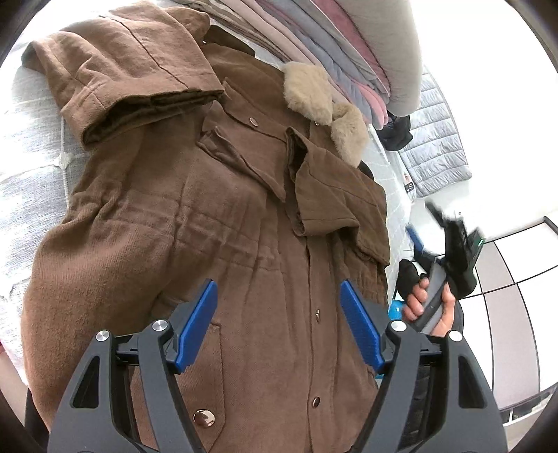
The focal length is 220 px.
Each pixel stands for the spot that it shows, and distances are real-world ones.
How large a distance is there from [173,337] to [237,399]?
0.112m

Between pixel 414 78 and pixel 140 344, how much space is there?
92.0cm

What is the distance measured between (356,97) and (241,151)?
608mm

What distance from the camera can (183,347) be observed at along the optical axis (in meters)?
0.067

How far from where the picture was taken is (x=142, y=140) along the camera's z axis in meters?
0.136

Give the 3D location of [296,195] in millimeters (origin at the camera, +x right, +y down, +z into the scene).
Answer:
(25, -45, 283)

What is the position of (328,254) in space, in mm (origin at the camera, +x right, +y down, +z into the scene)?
(78, 39, 329)

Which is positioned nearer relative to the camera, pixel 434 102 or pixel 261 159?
pixel 261 159

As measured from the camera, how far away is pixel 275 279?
8.53 inches

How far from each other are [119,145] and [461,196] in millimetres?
2308

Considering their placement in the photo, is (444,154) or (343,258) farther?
(444,154)

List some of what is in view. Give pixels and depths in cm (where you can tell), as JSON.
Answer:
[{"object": "coat", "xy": [209, 223], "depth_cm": 16.7}, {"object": "quilted jacket", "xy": [436, 139], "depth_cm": 137.6}, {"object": "bed", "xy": [31, 146]}]

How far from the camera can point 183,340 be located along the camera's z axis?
0.227ft

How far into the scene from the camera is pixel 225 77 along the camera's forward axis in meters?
0.241

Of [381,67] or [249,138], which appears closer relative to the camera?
[249,138]

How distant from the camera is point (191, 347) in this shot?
2.90 inches

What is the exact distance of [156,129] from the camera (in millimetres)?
152

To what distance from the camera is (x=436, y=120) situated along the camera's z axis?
1.318 meters
